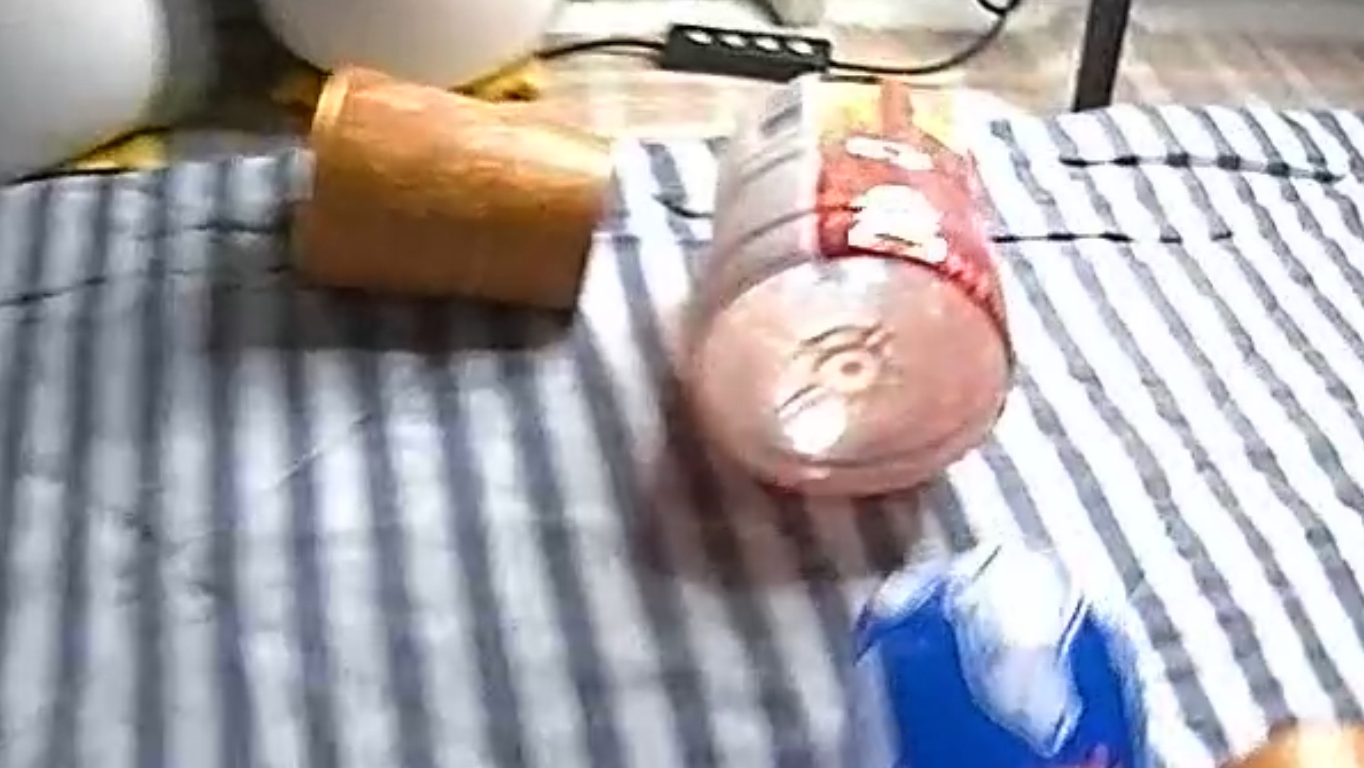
### After a vertical flip of this frame, where would the copper cup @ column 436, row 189 appear: left or right?
left

### Hooking the copper cup and towing it leftward across the picture would take it which way, away from the centre or toward the centre?
away from the centre

